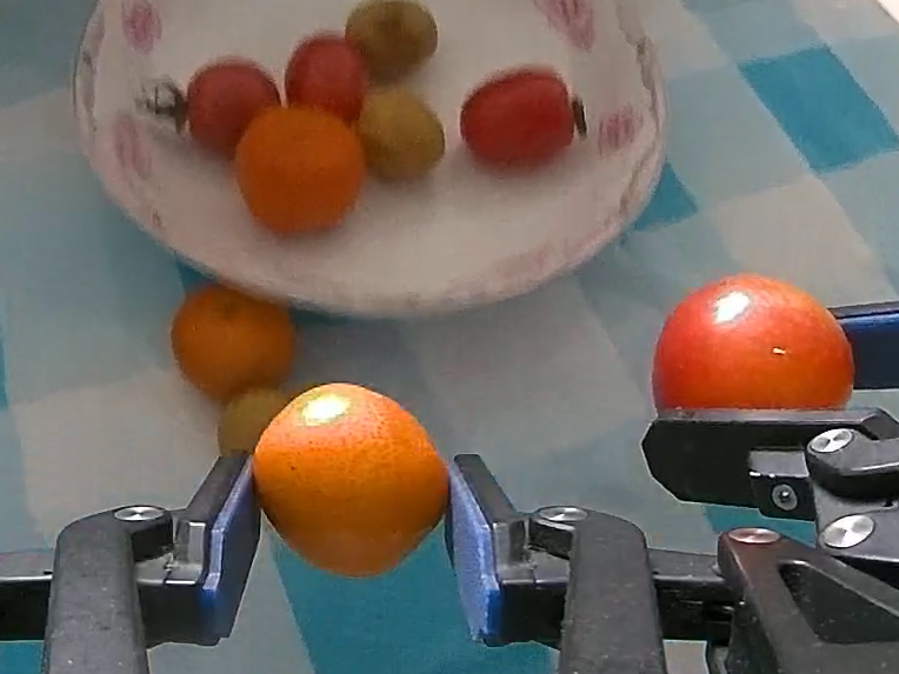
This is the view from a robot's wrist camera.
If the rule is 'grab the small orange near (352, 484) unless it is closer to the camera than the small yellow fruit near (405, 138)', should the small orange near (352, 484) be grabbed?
no

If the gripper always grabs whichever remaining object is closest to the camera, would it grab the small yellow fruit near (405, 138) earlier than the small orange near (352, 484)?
no

